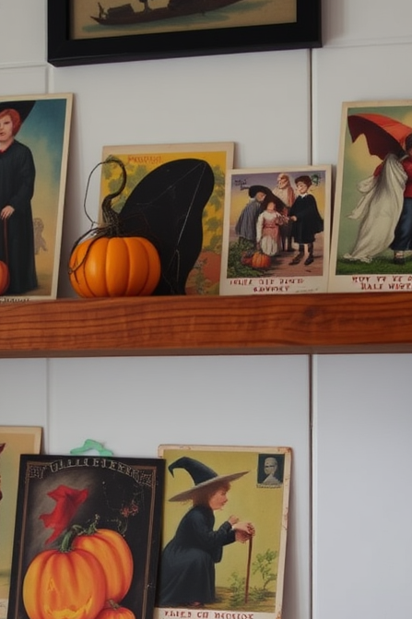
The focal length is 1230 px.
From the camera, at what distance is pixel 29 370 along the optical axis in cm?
142

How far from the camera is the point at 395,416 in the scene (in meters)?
1.33

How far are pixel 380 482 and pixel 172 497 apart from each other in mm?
230

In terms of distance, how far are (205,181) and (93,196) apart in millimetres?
132

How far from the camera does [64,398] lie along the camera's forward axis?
141 centimetres

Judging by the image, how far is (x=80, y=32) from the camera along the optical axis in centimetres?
143

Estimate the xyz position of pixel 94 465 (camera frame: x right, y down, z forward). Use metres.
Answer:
(-0.13, 0.18, 1.39)

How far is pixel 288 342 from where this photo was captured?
1166 millimetres

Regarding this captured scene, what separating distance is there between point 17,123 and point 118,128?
0.12 metres

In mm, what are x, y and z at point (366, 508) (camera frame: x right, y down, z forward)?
(173, 214, 1325)

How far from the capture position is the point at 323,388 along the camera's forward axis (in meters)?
1.35

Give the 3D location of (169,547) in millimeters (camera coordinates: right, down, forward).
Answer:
(-41, 265, 1360)

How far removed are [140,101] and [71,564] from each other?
529 millimetres

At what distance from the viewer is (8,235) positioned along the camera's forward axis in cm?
142

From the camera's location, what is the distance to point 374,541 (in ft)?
4.33

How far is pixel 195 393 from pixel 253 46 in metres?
0.38

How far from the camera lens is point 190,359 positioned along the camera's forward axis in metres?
1.39

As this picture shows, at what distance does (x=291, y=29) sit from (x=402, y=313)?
0.38 m

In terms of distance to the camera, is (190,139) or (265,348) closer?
(265,348)
